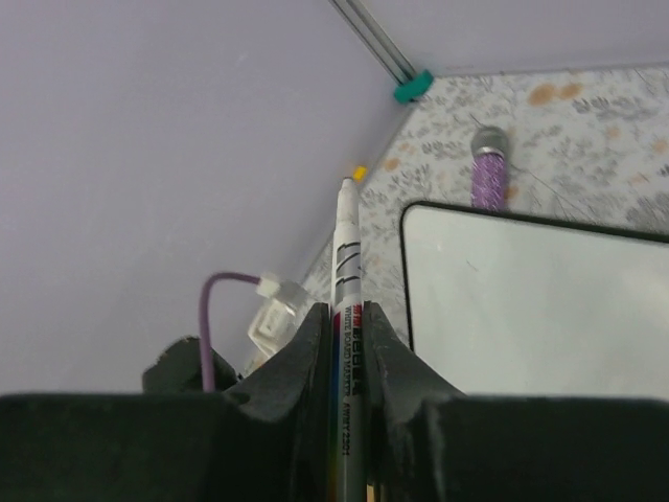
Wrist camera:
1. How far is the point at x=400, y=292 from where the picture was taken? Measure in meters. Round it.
Close to 0.63m.
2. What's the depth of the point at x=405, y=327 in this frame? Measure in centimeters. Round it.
It's 59cm away.
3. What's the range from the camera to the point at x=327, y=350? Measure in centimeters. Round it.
10cm.
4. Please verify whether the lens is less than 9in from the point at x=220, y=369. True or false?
False.
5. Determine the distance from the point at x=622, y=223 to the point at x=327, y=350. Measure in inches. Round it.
Looks like 19in.
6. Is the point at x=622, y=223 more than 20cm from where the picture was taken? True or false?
True.
